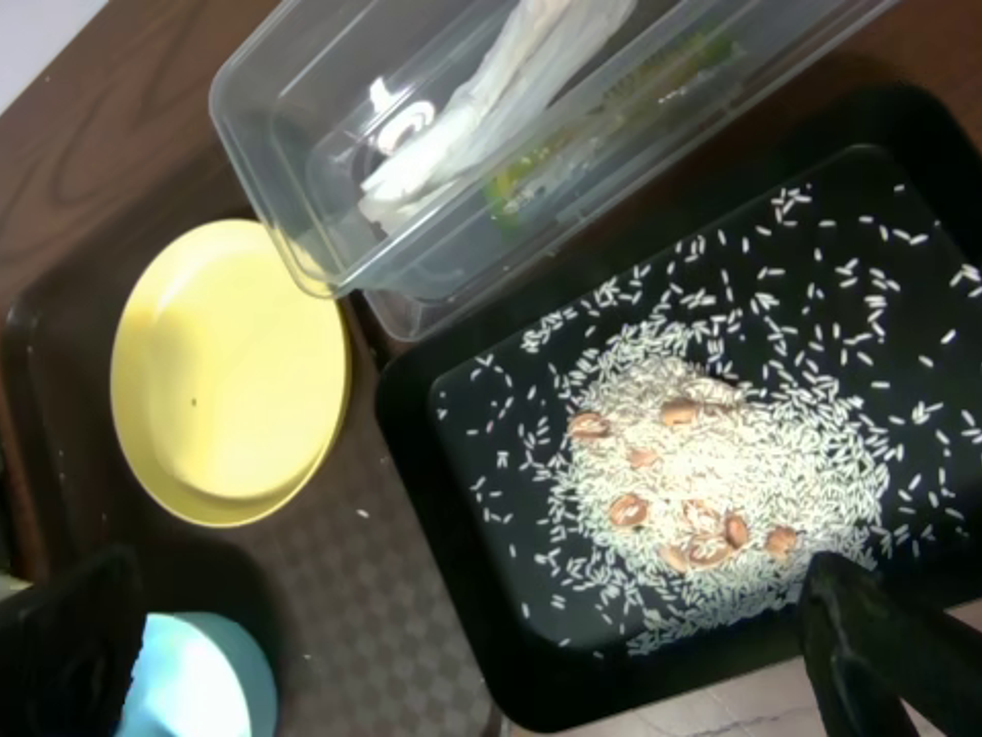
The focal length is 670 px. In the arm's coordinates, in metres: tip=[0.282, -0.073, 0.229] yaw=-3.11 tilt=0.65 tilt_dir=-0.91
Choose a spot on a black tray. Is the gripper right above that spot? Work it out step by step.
Black tray: at (888, 136)
Going straight down, the gripper lands at: (670, 481)
Offset right in the picture ~ 0.092 m
Offset up in the picture ~ 0.145 m
Picture right, in the arm's axes = (cos(yaw), sin(yaw)) = (cos(-3.11), sin(-3.11)) = (-1.000, -0.032)
Picture up, in the arm's axes = (-sin(yaw), cos(yaw)) = (0.032, -1.000)
Move = offset right * picture right + offset up * picture up = 0.092 * (-1.000, -0.032) + 0.145 * (0.032, -1.000) = (-0.087, -0.148) m
New position = tip + move = (0.282, -0.073) + (-0.087, -0.148) = (0.195, -0.221) m
Length of the move = sqrt((-0.087)**2 + (-0.148)**2) = 0.172 m
Lined up (within 0.02 m)? 0.172 >= 0.02, so no
